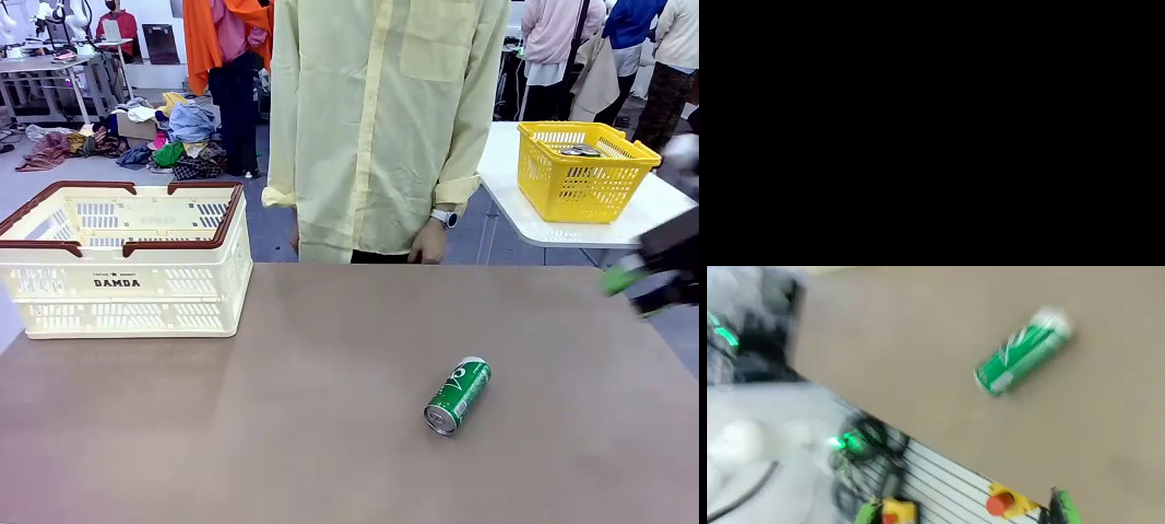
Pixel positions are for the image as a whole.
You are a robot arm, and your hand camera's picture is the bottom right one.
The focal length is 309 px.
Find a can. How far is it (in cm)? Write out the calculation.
Location: (1023, 351)
Endpoints: (1010, 337), (1038, 366)
Size in pixels = sqrt((1038 - 1010)^2 + (366 - 337)^2) = 40 px
True size: about 5.1 cm
Depth = focal length * true size / size in pixels = 309 * 5.1 / 40 = 39.4 cm
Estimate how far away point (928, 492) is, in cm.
73.5
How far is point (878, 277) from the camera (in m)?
0.59
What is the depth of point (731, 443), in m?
0.58
